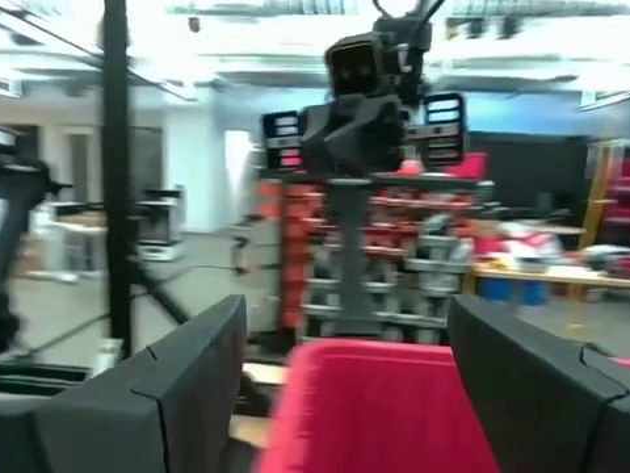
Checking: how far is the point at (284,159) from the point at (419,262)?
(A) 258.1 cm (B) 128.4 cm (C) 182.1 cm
C
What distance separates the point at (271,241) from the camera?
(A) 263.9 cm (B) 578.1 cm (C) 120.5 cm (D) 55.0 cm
A
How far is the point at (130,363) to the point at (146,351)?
0.5 cm
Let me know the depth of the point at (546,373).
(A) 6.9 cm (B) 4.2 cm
A
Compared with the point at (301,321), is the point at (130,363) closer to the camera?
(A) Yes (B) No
A
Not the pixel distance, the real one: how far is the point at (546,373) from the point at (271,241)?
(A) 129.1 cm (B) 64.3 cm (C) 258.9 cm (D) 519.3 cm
C
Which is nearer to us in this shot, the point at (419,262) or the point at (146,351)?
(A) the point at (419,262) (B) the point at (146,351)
B
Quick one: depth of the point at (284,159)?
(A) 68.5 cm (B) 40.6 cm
B
